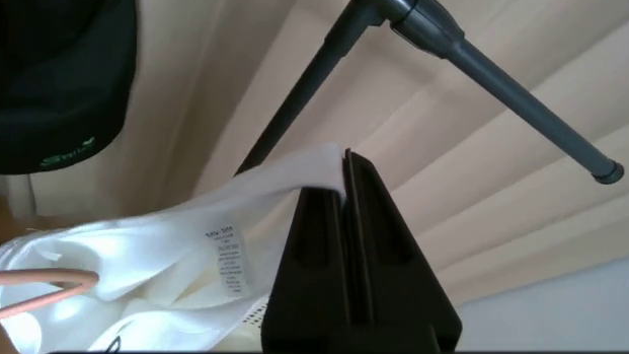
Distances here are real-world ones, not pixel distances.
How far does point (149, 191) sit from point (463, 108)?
90.4cm

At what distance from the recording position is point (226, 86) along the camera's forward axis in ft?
2.138

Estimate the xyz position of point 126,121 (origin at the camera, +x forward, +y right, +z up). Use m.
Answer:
(0.720, -0.413, 0.122)

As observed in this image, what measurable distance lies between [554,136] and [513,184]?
43.1 cm

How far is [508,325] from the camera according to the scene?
39.60 inches

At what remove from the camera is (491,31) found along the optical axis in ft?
1.593

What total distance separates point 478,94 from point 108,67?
59.0 cm

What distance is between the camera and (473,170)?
27.51 inches

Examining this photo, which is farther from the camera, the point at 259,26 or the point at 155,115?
the point at 155,115

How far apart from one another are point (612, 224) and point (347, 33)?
834 mm

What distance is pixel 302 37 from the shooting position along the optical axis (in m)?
0.534

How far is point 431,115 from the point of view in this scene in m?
0.615

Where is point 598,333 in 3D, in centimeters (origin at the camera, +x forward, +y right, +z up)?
(81.1, 70.5, -38.8)

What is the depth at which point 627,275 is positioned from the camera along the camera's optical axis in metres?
0.804

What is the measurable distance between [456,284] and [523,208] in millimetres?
452

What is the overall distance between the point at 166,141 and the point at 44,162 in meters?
0.294

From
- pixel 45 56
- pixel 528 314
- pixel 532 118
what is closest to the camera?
pixel 532 118

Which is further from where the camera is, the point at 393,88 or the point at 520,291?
the point at 520,291

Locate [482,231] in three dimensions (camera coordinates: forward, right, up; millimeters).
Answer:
(853, 436, -142)

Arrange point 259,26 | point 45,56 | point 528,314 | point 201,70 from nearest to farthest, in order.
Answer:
point 45,56 → point 259,26 → point 201,70 → point 528,314

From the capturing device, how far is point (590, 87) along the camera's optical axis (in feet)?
1.704

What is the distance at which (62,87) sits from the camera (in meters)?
0.464

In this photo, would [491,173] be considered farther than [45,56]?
Yes
